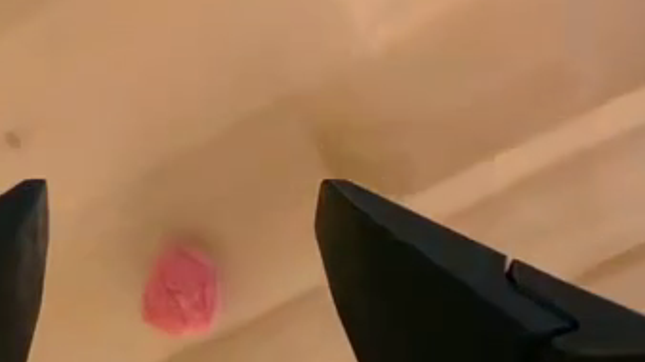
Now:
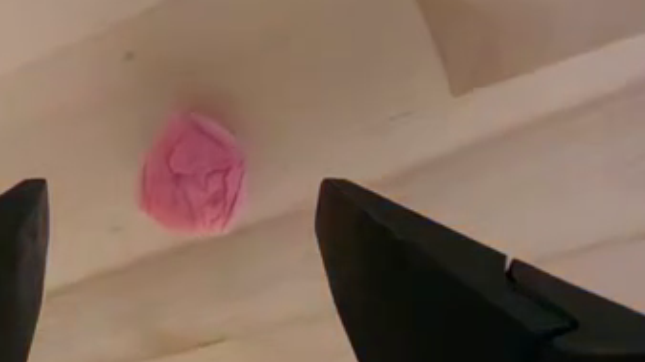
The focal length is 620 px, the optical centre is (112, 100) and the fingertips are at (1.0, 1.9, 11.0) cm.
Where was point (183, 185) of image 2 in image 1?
[175, 297]
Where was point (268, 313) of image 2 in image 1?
out of view
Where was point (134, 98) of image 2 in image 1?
[135, 237]
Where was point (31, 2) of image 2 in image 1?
[58, 171]
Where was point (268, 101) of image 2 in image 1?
[231, 232]
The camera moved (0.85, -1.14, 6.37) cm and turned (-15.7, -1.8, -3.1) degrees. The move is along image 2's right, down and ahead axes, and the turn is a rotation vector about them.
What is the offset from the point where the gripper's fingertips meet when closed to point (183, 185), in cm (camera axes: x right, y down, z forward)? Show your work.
Same point in image 1: (175, 297)
Lens distortion: small
With the camera's turn undone = (175, 297) rotated by (15.7, 1.8, 3.1) degrees = (186, 125)
Parallax in y = 125 - 185 = -60 px
Pixels from centre = 125 - 100 = 25 px
Depth = (focal length · move down - pixels from centre · move ahead) / parallax = (620 · (-1.14) - 25 · 6.37) / (-60) = (-706.8 - 159.25) / (-60) = -866.05 / (-60) = 14.4 cm
Right of the camera = (x - centre x) · depth / focal length = (183 - 112) · 14.4 / 620 = 1.6 cm
Down from the camera = (y - centre y) · depth / focal length = (185 - 100) · 14.4 / 620 = 2.0 cm
Offset = (right, down, depth) - fingertips = (1.6, 2.0, 14.4) - (1.0, 1.9, 11.0) = (0.6, 0.1, 3.4) cm
Would the fingertips close on that exact spot? no
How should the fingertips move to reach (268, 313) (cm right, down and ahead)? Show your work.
Same point in image 1: out of view, so can't triangulate
Estimated depth ≈ 17.0 cm
Right of the camera = (x - centre x) · depth / focal length = (268 - 112) · 17.0 / 620 = 4.3 cm
Down from the camera = (y - centre y) · depth / focal length = (313 - 100) · 17.0 / 620 = 5.8 cm
Offset = (right, down, depth) - fingertips = (4.3, 5.8, 17.0) - (1.0, 1.9, 11.0) = (3.3, 3.9, 6.0) cm
Would the fingertips close on that exact spot? no
